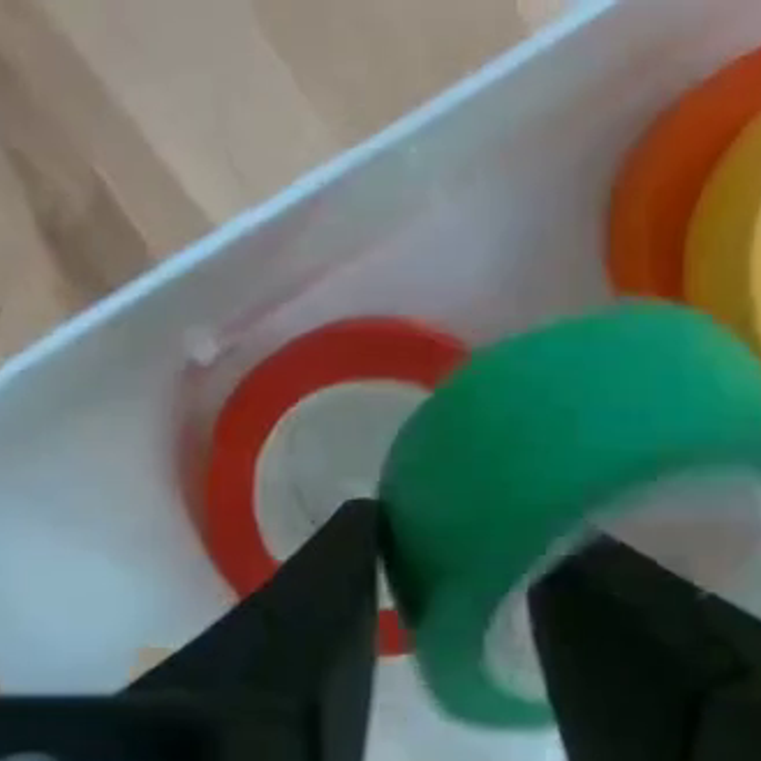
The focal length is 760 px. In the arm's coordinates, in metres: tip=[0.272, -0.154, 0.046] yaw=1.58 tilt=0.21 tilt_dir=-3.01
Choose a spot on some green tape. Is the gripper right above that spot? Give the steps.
Green tape: at (595, 500)
Spot straight below the gripper: (467, 545)
Gap right in the picture ≈ 0.011 m
Gap up in the picture ≈ 0.014 m
Picture right, in the arm's axes = (cos(yaw), sin(yaw)) = (cos(1.58), sin(1.58)) = (-0.009, 1.000)
Picture up, in the arm's axes = (-sin(yaw), cos(yaw)) = (-1.000, -0.009)
Move = gap right × picture right + gap up × picture up = 0.011 × (-0.009, 1.000) + 0.014 × (-1.000, -0.009) = (-0.014, 0.011) m
Target = tip + move = (0.272, -0.154) + (-0.014, 0.011) = (0.258, -0.143) m
Length of the move = √((-0.014)² + 0.011²) = 0.018 m
Lined up (within 0.02 m)? 0.018 < 0.02, so yes
